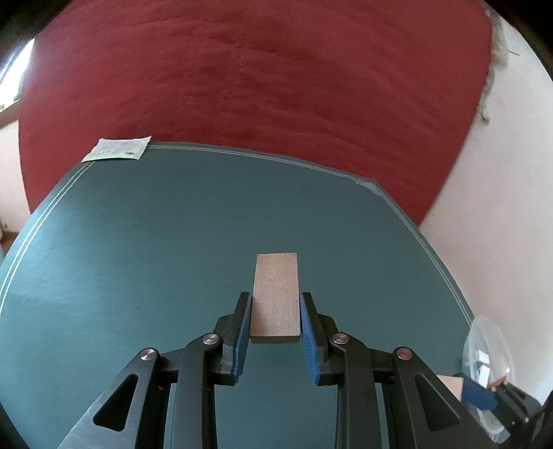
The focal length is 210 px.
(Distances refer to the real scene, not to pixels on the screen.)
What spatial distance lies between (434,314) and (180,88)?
0.662 meters

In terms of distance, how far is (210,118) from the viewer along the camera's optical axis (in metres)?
0.430

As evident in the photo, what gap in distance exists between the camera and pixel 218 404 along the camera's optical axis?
0.117 meters

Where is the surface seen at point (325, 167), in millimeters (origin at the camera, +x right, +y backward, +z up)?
(127, -535, 201)

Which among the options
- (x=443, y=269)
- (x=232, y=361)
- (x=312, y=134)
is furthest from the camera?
(x=312, y=134)

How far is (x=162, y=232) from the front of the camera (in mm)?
222

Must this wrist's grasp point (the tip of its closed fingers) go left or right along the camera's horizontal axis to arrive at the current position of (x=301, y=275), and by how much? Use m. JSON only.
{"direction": "right", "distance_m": 0.027}

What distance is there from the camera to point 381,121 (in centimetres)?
51.2

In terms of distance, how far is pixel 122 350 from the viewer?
11.9 centimetres

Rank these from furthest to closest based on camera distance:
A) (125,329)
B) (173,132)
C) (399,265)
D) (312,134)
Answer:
(312,134) > (173,132) > (399,265) > (125,329)

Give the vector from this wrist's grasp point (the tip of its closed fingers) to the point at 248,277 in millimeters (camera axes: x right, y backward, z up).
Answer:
(-30, -85, 0)

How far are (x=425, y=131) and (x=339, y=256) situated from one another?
26.17 inches

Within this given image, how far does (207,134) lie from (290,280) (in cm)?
47.4

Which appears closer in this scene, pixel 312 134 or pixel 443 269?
pixel 443 269

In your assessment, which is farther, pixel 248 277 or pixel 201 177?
pixel 201 177

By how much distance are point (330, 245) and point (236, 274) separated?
5.67 inches

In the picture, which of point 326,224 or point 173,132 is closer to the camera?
point 326,224

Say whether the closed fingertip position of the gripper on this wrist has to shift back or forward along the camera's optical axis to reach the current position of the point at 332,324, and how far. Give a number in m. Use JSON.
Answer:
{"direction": "back", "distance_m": 0.043}

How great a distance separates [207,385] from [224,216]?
241 mm

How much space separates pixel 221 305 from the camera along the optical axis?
7.15 inches

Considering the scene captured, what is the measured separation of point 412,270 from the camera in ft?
1.024

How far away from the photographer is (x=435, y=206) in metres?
0.845

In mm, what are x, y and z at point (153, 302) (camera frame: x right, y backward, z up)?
(-110, -161, -53)

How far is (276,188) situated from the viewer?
0.369 m

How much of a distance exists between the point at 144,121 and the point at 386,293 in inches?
23.72

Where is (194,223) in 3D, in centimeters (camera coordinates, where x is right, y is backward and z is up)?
(-10.3, -24.9, 2.4)

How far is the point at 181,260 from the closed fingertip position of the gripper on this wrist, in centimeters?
12.4
